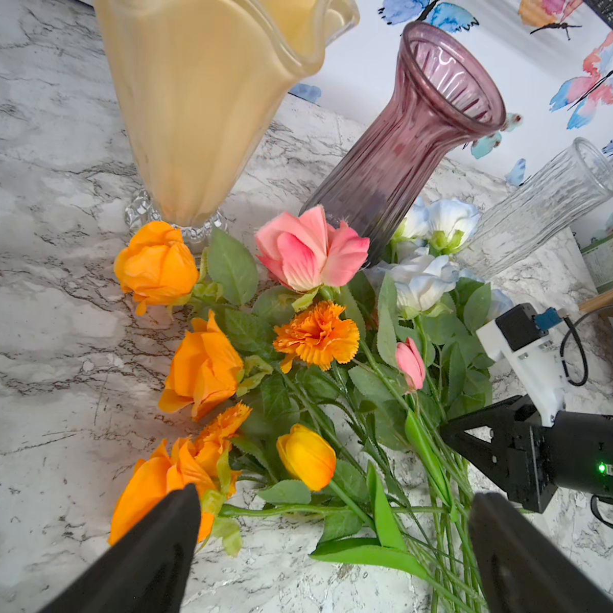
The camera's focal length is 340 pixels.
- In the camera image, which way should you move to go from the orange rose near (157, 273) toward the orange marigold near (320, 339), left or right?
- Right
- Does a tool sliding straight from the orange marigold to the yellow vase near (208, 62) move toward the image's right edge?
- No
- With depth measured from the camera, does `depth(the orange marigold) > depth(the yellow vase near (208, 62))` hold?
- Yes
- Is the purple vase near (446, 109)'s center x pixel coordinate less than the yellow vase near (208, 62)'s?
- No
